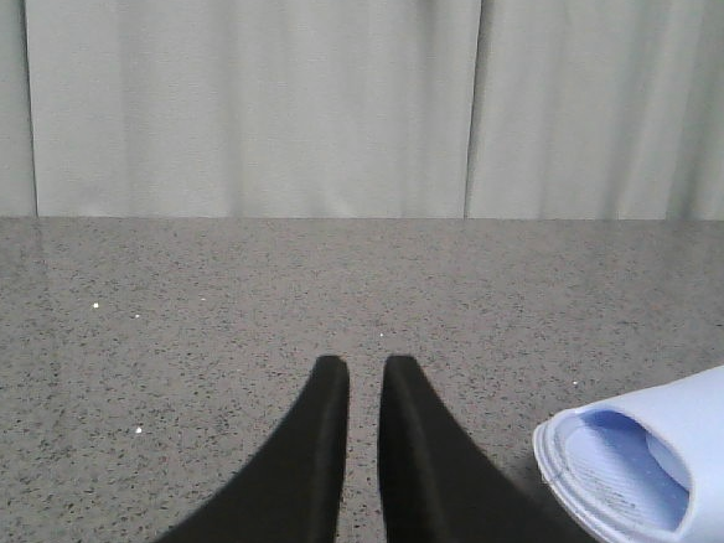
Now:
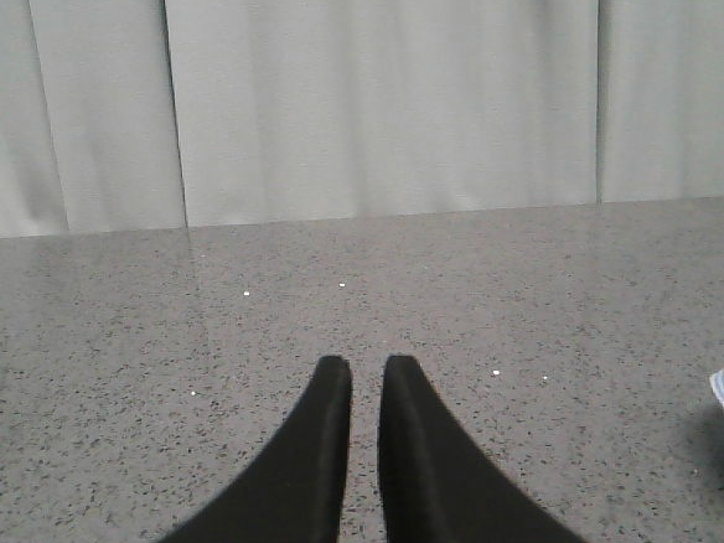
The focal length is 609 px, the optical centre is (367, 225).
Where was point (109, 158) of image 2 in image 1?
out of view
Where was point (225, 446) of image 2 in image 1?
[49, 498]
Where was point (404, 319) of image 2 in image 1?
[263, 343]
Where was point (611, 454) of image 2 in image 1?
hidden
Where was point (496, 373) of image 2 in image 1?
hidden
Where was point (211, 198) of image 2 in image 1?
[66, 187]
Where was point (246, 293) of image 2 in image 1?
[95, 304]
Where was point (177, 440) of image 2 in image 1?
out of view
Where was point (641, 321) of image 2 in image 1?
[486, 353]
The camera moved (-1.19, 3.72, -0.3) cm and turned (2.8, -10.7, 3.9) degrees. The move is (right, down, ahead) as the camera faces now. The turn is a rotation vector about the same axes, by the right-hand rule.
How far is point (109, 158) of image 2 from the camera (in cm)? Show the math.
Same point in image 1: out of view, so can't triangulate
Depth by eye ≈ 61.1 cm
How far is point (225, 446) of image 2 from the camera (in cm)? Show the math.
Same point in image 1: (49, 498)
Lens distortion: small
With the camera's turn undone = (49, 498) rotated by (-2.8, 10.7, -3.9) degrees = (195, 530)
Shift in y = 530 - 446 = 84 px
Pixels from centre = 530 - 225 = 305 px
Depth = (focal length * move down - pixels from centre * move ahead) / shift = (609 * 3.72 - 305 * (-0.3)) / 84 = (2265.48 - (-91.5)) / 84 = 2356.98 / 84 = 28.1 cm
